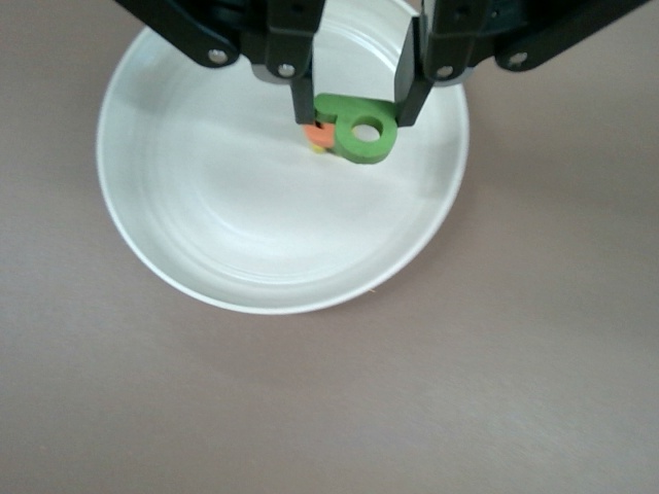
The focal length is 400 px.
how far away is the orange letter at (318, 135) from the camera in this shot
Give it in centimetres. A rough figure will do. ~19 cm
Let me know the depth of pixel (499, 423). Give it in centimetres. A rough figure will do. ~21 cm
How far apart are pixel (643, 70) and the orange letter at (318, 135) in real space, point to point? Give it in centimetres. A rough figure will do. ~20 cm
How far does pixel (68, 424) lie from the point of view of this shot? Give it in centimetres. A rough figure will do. ~22 cm
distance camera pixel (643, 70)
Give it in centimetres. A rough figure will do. ~23 cm
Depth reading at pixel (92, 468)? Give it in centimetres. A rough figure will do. ~21 cm
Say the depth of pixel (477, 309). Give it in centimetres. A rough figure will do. ~22 cm
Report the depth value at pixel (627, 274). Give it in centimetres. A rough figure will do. ~21 cm
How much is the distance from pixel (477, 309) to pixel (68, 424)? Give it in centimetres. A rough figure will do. ~23 cm
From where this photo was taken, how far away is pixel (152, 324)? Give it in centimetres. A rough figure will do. ~22 cm
